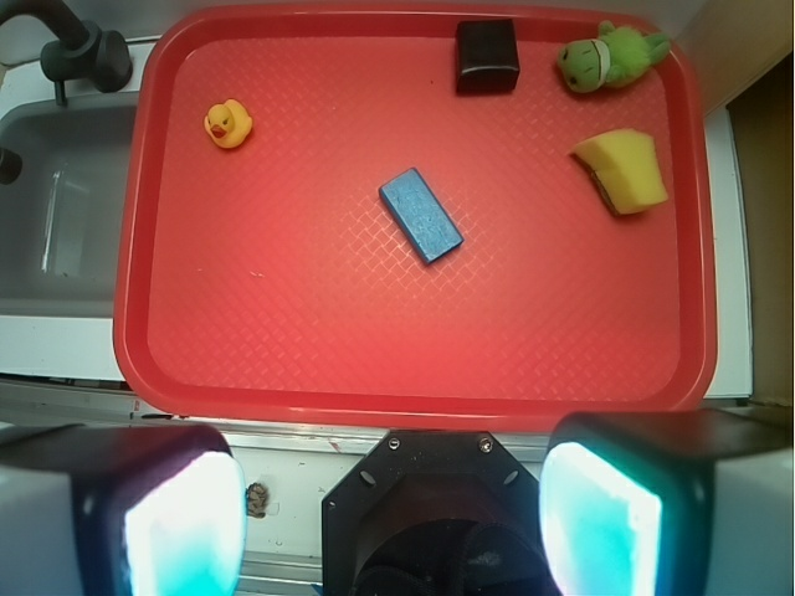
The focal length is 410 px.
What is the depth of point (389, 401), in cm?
27.5
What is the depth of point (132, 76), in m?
0.32
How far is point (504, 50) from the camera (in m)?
0.28
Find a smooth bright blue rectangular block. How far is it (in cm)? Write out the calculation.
Position in the image: (421, 216)
Endpoints: (395, 178), (446, 253)
Apparent size = sqrt((446 - 395)^2 + (253 - 178)^2) = 91 px
Physical size ≈ 6.1 cm
Distance from the camera = focal length * physical size / apparent size = 410 * 6.1 / 91 = 27.5 cm
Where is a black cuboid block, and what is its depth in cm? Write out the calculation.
Position in the image: (486, 55)
Endpoints: (458, 57), (517, 55)
Apparent size = sqrt((517 - 458)^2 + (57 - 55)^2) = 59 px
Physical size ≈ 4.1 cm
Distance from the camera = focal length * physical size / apparent size = 410 * 4.1 / 59 = 28.5 cm
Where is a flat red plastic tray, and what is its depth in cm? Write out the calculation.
Position in the image: (410, 360)
Endpoints: (126, 203), (711, 227)
Apparent size = sqrt((711 - 126)^2 + (227 - 203)^2) = 585 px
Physical size ≈ 41.5 cm
Distance from the camera = focal length * physical size / apparent size = 410 * 41.5 / 585 = 29.1 cm
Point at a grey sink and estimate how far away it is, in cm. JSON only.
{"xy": [56, 235], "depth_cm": 31.8}
